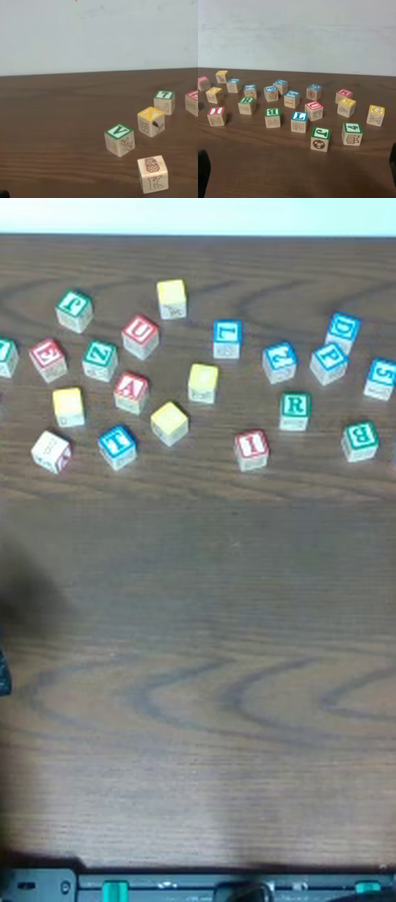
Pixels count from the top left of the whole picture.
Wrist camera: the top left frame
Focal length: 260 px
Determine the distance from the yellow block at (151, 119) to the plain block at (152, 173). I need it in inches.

4 inches.

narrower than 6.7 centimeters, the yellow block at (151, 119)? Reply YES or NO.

YES.

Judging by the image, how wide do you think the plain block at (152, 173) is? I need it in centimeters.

3 centimeters.

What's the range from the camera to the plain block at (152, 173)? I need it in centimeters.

29 centimeters.

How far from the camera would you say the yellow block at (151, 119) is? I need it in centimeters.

38 centimeters.

